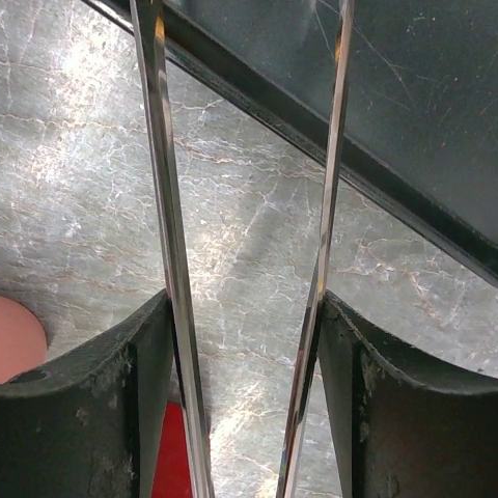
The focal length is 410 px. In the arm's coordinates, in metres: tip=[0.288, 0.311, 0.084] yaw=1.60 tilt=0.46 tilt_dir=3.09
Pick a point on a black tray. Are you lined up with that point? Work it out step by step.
Black tray: pixel (465, 144)
Where the gripper would land: (239, 228)
Offset right in the image ≈ 0.112 m
Offset up in the image ≈ 0.043 m
Image right, in the arm's axes = (cos(yaw), sin(yaw)) = (cos(1.60), sin(1.60)) = (-0.029, 1.000)
Image up, in the arm's axes = (-sin(yaw), cos(yaw)) = (-1.000, -0.029)
Move = offset right × image right + offset up × image up = 0.112 × (-0.029, 1.000) + 0.043 × (-1.000, -0.029) = (-0.046, 0.111) m
New position = tip + move = (0.288, 0.311) + (-0.046, 0.111) = (0.242, 0.422) m
Distance to move = √((-0.046)² + 0.111²) = 0.120 m
Lined up (within 0.02 m)? 0.120 ≥ 0.02, so no
